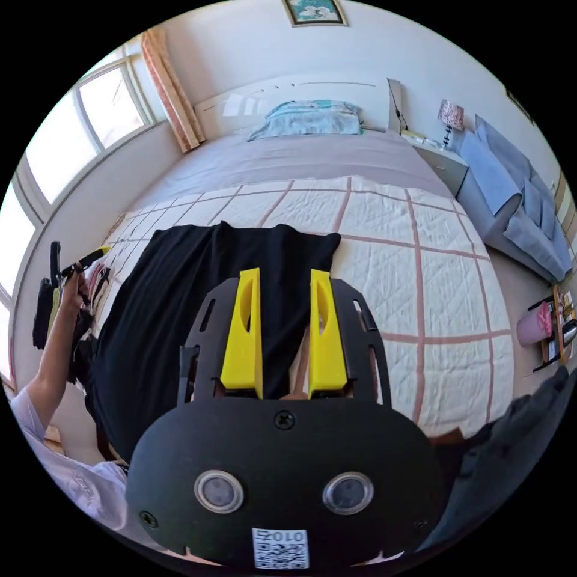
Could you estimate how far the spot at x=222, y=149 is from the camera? Roughly 98.0 cm.
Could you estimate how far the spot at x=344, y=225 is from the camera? Roughly 36.2 cm.
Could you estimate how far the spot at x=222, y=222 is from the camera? Roughly 41.3 cm.
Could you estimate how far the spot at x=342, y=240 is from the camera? Roughly 34.2 cm.
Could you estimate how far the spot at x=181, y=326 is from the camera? Roughly 30.2 cm.
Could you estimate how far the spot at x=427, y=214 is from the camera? Roughly 34.4 cm.
